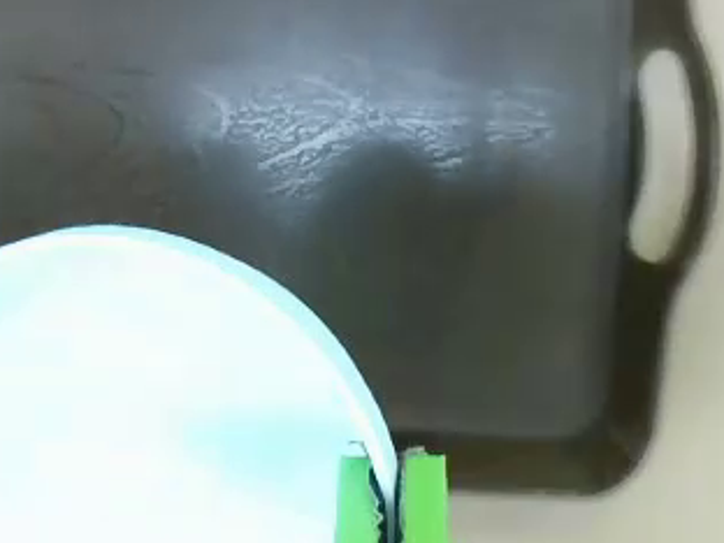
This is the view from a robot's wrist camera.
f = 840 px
Q: Could you work out the distance between pixel column 400, row 22 and the bowl near column 126, row 418?
A: Estimated: 0.222 m.
Q: Could you work out the distance between pixel column 256, row 402 and the bare tray near column 274, row 114?
A: Estimated: 0.212 m.
Q: Could you work out the distance between pixel column 358, row 131 and pixel column 430, row 339?
A: Estimated: 0.095 m.
Q: Could you work out the distance between pixel column 569, row 291 and pixel column 33, row 509?
A: Estimated: 0.241 m.
